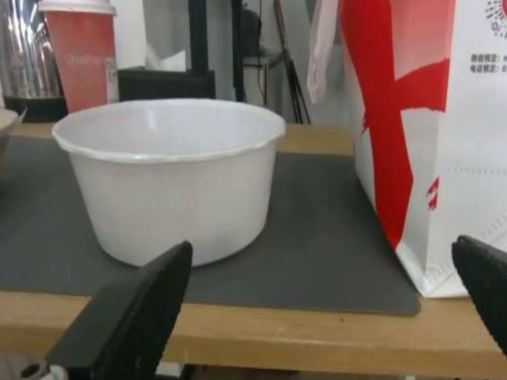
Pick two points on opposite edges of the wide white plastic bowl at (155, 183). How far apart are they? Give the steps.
Physical size ~ 18.0 cm
Endpoints: (77, 183), (271, 183)
Size in pixels = 271 - 77 = 194 px
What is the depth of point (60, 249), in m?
0.33
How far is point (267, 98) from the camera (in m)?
2.04
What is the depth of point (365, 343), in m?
0.25
